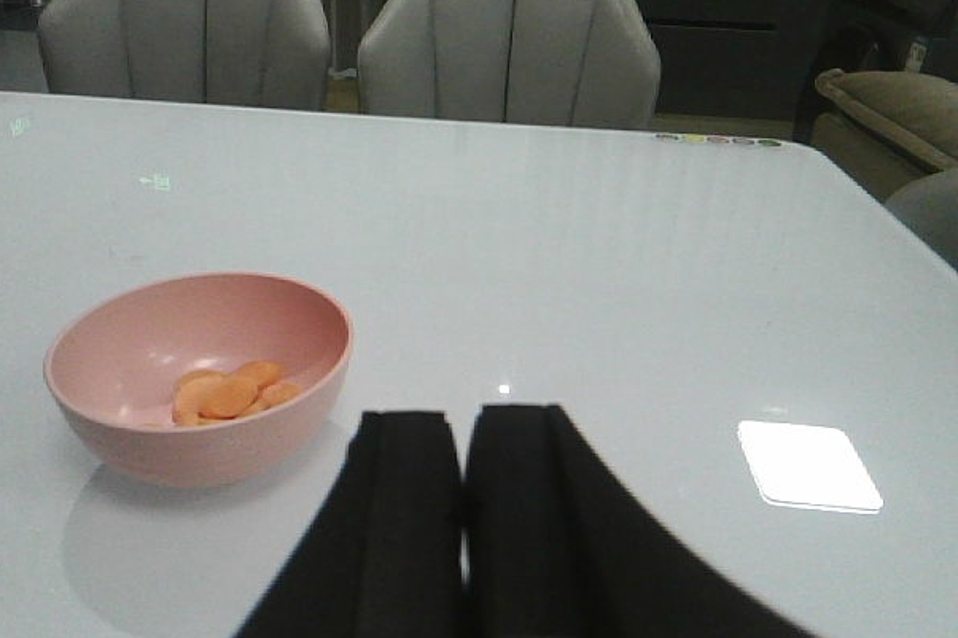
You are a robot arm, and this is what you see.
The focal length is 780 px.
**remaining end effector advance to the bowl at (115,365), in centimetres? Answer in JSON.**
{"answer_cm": 22.8}

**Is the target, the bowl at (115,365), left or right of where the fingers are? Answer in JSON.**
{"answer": "left"}

